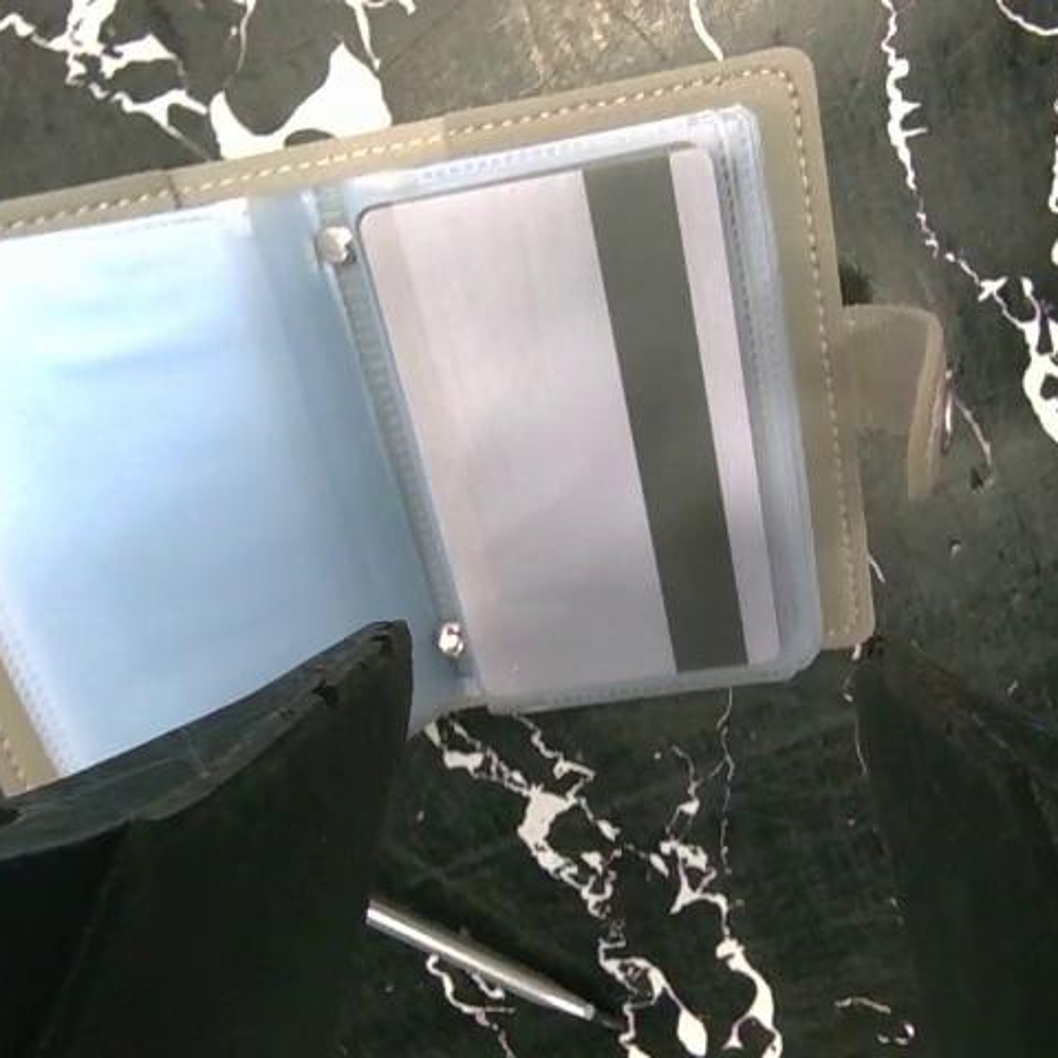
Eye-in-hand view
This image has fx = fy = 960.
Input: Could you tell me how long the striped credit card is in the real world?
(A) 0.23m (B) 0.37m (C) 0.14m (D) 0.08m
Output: (D) 0.08m
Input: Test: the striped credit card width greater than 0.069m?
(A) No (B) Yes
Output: (A) No
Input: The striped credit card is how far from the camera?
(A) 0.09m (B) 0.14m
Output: (B) 0.14m
